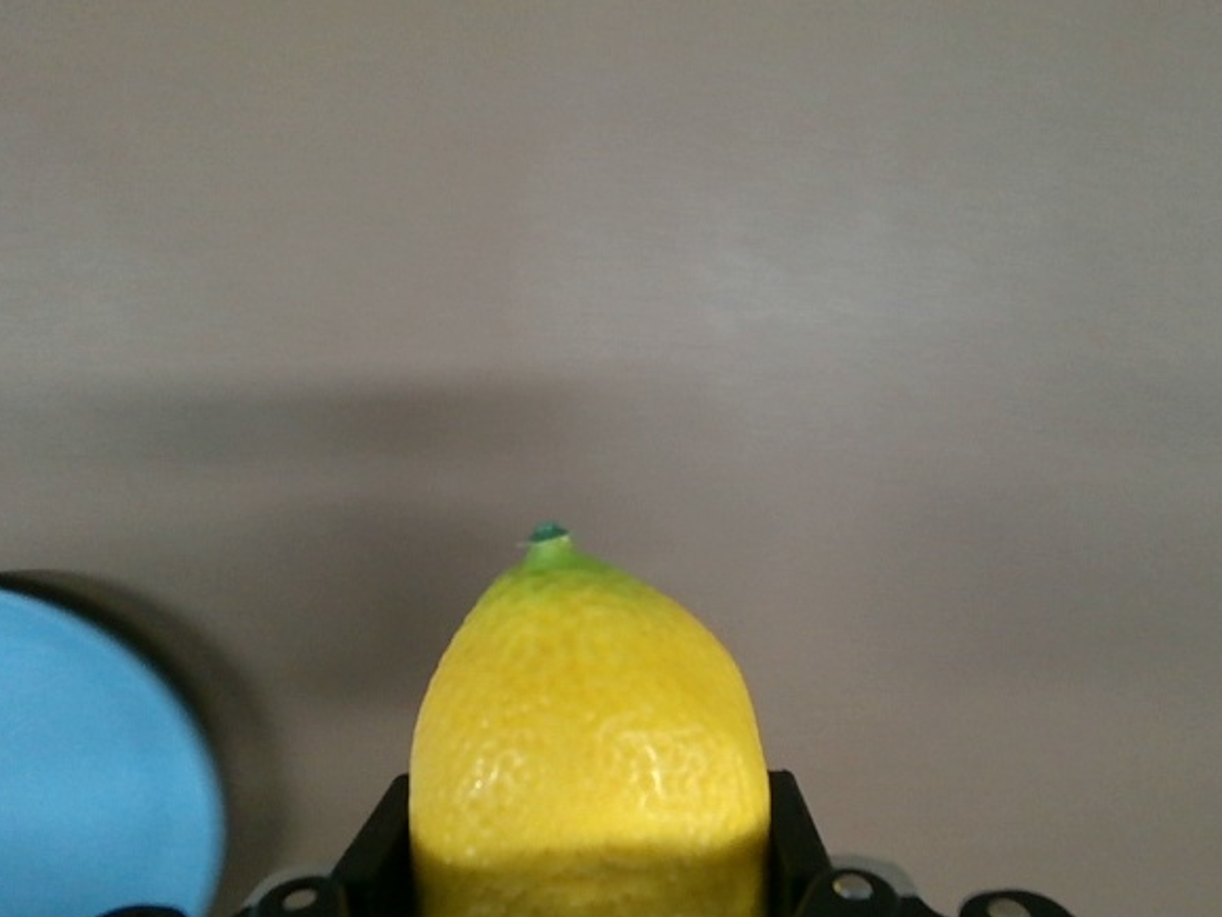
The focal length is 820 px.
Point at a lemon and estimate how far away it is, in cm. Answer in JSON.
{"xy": [590, 797], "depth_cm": 11.2}
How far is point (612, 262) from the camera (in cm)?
32.2
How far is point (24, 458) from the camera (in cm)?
32.5
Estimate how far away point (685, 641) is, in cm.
13.1
